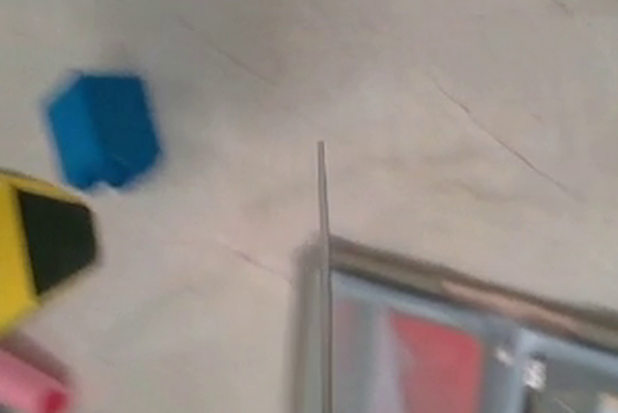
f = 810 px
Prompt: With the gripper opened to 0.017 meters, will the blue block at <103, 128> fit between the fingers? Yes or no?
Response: no

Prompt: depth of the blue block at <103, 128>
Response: about 0.324 meters

